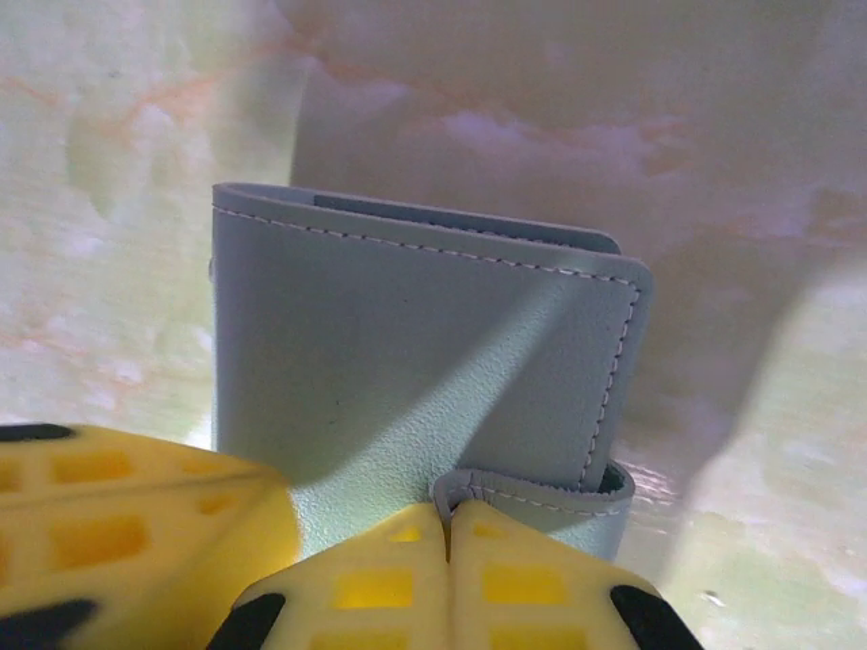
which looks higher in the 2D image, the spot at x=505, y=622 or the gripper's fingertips the gripper's fingertips
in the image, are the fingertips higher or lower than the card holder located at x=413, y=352 lower
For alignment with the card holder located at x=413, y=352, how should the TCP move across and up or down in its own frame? left: 0.2 inches, up: 1.2 inches
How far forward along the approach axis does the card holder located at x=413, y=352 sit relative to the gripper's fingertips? approx. 0.4 inches
